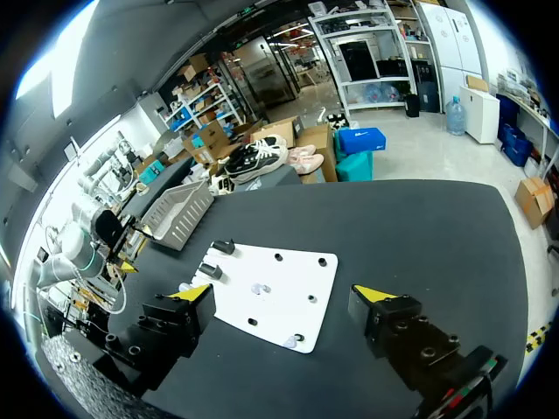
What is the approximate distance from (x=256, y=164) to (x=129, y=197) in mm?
2722

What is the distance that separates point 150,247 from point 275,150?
26.82 inches

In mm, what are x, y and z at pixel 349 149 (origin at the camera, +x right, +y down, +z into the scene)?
(491, -433, 1192)

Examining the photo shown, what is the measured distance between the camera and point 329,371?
161mm

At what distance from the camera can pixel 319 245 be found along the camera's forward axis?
0.31 meters

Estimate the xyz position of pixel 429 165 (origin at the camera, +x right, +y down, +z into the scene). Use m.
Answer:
(1.352, -0.423, 1.239)

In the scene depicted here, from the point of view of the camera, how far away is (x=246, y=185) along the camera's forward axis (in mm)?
835

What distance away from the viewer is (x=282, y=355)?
0.20 meters

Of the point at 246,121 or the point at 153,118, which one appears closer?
the point at 246,121

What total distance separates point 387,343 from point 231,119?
3934 millimetres

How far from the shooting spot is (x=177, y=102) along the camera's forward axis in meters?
3.41

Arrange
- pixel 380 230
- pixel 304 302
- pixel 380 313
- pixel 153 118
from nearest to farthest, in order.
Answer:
pixel 380 313 → pixel 304 302 → pixel 380 230 → pixel 153 118

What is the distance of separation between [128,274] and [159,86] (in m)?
5.26

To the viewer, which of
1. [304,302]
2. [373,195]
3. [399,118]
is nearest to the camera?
[304,302]

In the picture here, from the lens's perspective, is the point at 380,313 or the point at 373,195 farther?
the point at 373,195

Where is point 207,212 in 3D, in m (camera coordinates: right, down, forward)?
(-0.231, 0.009, 0.563)

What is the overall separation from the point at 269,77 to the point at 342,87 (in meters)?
2.87

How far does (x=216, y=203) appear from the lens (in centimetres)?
58.1

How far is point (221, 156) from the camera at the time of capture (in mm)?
2497

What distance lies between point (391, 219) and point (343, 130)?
1.20 meters

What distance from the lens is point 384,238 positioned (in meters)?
0.26

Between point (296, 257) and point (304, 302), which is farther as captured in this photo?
point (296, 257)

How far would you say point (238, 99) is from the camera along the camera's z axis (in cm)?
296.9
